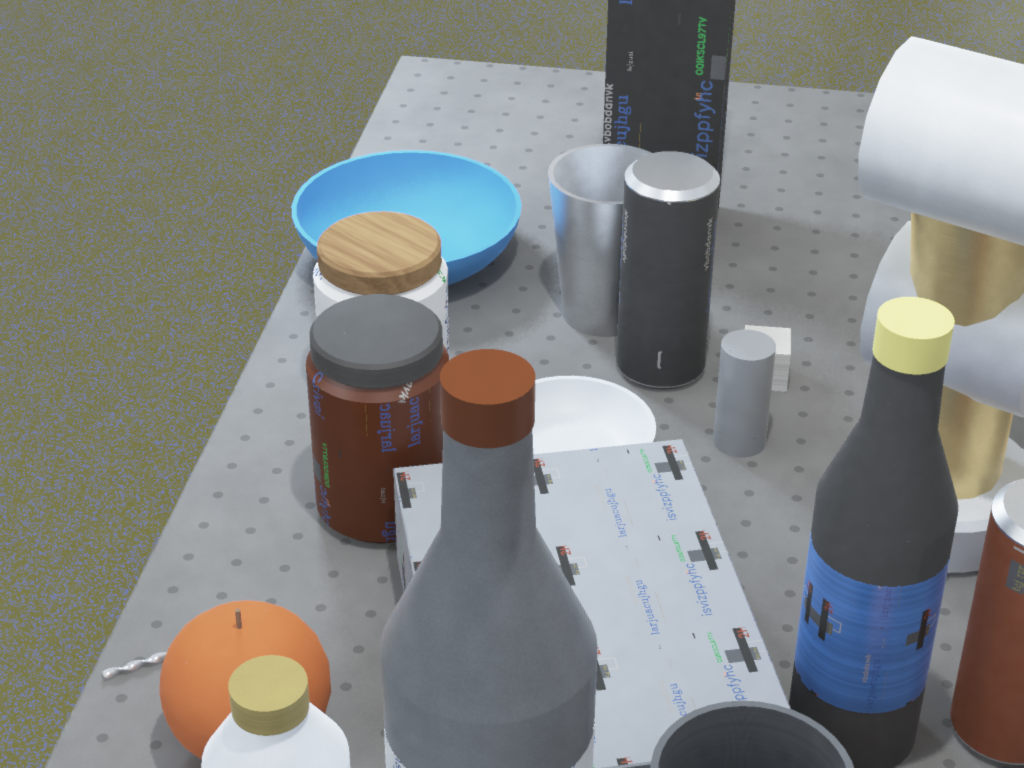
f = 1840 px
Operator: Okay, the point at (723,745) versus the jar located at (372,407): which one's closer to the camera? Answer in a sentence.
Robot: Checking the point at (723,745) against the jar located at (372,407), the one with less depth is the point at (723,745).
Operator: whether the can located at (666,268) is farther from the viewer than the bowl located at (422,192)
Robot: no
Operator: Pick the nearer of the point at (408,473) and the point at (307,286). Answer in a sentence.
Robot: When the point at (408,473) and the point at (307,286) are compared by distance to the camera, the closer is the point at (408,473).
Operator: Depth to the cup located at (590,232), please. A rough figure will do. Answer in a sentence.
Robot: The camera's distance to the cup located at (590,232) comes out to 1077 mm.
